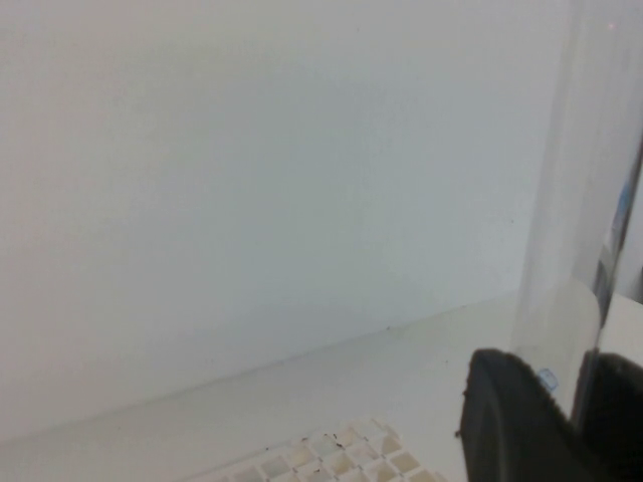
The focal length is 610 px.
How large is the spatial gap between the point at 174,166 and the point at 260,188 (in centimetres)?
8.2

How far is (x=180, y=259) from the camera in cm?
52.2

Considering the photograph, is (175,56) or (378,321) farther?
(378,321)

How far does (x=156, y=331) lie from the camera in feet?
1.743

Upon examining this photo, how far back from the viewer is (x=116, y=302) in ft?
1.649

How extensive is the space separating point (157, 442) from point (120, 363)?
75mm

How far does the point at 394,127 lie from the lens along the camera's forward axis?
0.606m

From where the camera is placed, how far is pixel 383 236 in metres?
0.647

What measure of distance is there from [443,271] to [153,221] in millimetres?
361

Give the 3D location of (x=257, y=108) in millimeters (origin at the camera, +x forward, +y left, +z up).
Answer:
(514, 55, 117)

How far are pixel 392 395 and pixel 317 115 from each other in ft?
0.875

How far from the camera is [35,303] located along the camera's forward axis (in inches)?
18.36

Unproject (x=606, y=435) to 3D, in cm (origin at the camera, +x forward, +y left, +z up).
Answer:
(8.7, -4.0, -2.6)

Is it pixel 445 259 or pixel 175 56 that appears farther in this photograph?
pixel 445 259

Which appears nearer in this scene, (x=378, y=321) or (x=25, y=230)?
(x=25, y=230)

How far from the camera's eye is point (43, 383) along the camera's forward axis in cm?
48.9

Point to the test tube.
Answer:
(579, 202)

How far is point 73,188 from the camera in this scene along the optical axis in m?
0.455
